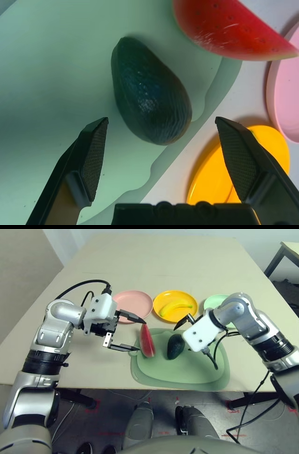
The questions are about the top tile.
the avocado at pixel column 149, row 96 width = 6.2 centimetres.
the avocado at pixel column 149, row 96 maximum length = 9.1 centimetres.
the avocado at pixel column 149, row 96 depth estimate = 14.8 centimetres.
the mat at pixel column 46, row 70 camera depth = 14.9 centimetres.
